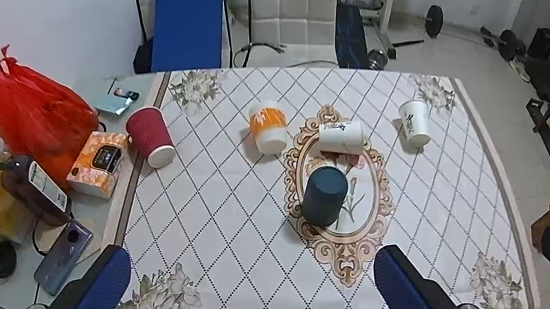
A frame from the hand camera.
> If this photo were printed on clear film and viewed from the front, would the red cup located at (150, 137) be on the right or left of the phone located at (64, 257)?
right
> A horizontal scan of the image sees the dark teal cup located at (324, 195) before the phone located at (64, 257). At which edge, left or right, does the scan finish?
left
> Which direction, right or left, must x grow across the image so that the dark teal cup located at (324, 195) gets a smaller x than the bottle located at (32, 189)?
left
> Which direction, left or right as seen in the image, should the bottle located at (32, 189) be nudged to get it closer to the red cup located at (150, 137)?
right
